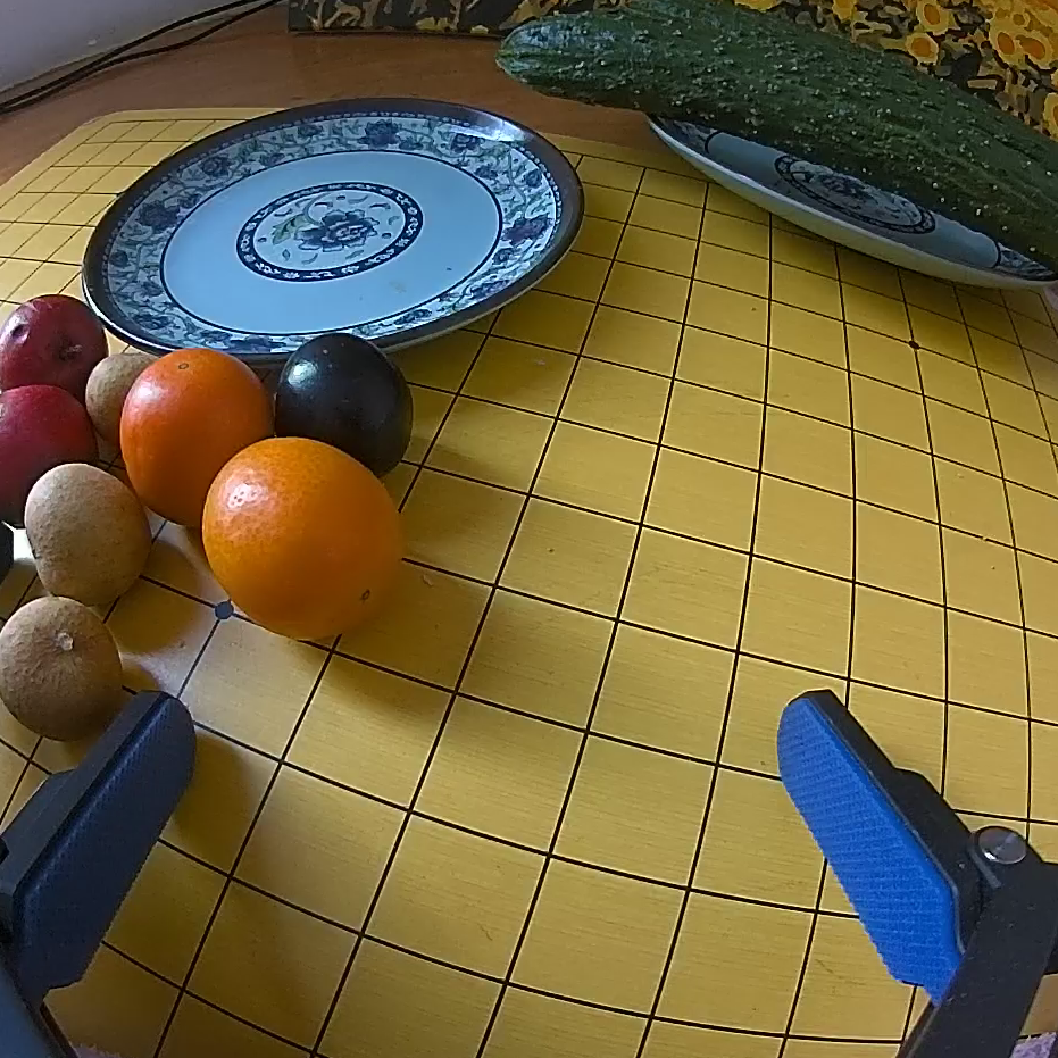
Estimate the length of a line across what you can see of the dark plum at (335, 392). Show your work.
Actual span ≈ 2.6 cm
Endpoints: (280, 370), (410, 423)
Span in pixels = √((410 − 280)² + (423 − 370)²) = 140 px
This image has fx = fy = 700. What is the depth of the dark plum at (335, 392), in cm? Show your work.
Depth = focal length × actual span / span in pixels = 700 × 2.6 / 140 = 13.0 cm
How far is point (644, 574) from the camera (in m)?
0.132
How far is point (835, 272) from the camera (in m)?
0.196
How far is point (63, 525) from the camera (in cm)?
10.9
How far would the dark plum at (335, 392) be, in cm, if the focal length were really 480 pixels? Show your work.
Depth = focal length × actual span / span in pixels = 480 × 2.6 / 140 = 8.9 cm
